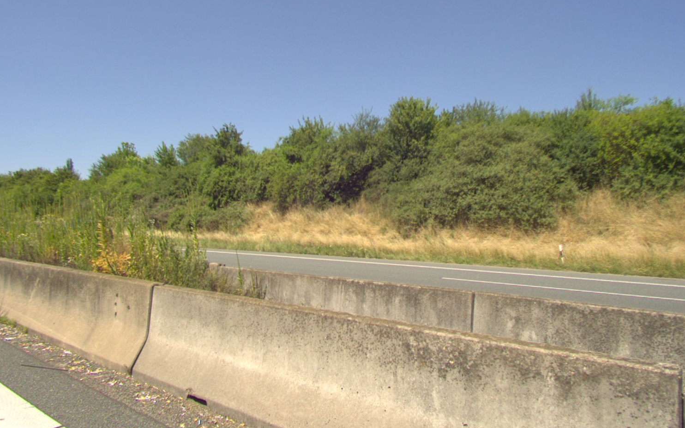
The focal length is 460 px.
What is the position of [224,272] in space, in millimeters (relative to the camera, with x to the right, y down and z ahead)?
(-1747, 835, 6696)

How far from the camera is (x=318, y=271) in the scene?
15724 millimetres

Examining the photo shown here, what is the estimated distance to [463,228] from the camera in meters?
26.4

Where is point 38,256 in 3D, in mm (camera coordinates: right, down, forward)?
(-4583, 618, 6684)

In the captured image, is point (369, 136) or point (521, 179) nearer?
point (521, 179)

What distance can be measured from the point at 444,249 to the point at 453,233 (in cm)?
372

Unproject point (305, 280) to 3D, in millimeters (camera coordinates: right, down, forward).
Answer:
(-1010, 1756, 12388)

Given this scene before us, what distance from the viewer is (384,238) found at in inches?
1118

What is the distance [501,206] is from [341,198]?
12876 mm

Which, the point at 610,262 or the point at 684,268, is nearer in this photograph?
the point at 684,268

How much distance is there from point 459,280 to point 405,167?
17.8 meters

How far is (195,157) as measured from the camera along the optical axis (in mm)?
52015

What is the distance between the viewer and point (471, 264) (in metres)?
20.6

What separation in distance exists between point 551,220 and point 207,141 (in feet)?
136

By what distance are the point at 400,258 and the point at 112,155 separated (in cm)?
6519

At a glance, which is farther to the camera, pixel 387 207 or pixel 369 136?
pixel 369 136

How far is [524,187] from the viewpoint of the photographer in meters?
24.7

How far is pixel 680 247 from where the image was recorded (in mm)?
19583

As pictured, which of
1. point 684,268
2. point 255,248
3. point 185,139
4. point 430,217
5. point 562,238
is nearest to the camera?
point 684,268

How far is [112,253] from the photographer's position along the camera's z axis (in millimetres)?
6056

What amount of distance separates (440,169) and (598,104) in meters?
9.08

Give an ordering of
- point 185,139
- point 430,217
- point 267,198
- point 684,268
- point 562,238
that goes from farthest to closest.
point 185,139
point 267,198
point 430,217
point 562,238
point 684,268

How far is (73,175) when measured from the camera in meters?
70.4
